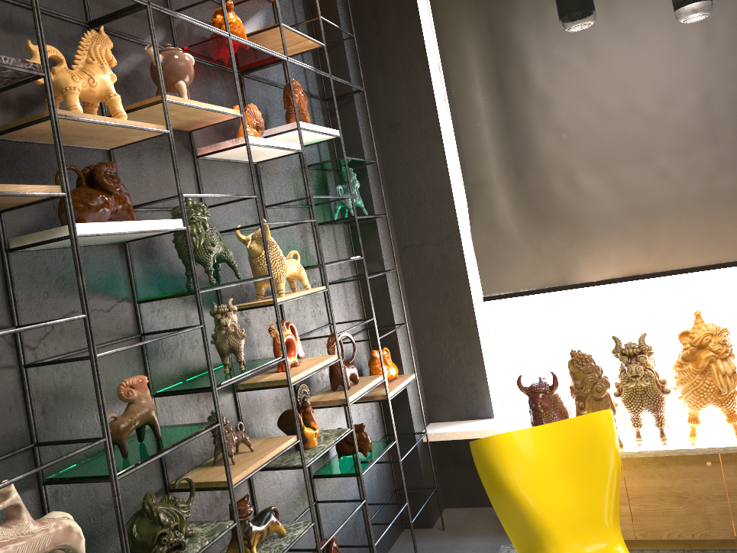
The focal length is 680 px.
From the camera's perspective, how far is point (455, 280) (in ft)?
14.3

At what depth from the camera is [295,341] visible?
3.11 metres

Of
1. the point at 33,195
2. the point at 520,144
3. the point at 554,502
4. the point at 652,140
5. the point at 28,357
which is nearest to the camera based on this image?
the point at 33,195

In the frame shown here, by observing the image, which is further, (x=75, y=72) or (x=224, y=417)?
(x=224, y=417)

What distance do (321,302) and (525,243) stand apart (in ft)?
4.42

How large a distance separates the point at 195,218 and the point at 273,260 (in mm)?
541

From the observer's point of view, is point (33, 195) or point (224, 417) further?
point (224, 417)

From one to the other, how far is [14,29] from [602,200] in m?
3.15

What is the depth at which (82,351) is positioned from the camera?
2.16 meters

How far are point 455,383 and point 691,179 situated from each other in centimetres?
188

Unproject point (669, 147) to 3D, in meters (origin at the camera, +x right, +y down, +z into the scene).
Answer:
(1.72, -0.74, 3.82)

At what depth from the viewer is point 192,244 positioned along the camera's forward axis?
245 cm

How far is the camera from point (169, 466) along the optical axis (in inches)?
97.3

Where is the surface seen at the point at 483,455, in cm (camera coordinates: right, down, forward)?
(49, 76, 295)

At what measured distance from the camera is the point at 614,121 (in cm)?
390

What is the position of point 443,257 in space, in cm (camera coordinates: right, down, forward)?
(48, -13, 437)

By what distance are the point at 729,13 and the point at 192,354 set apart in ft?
11.0

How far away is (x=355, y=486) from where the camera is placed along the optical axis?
12.5 ft

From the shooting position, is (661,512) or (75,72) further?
(661,512)

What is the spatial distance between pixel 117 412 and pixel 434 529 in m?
2.59

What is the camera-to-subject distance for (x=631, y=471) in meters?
3.50

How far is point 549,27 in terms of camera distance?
13.0 feet

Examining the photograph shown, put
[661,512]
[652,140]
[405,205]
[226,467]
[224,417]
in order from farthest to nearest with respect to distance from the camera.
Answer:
[405,205]
[652,140]
[661,512]
[224,417]
[226,467]
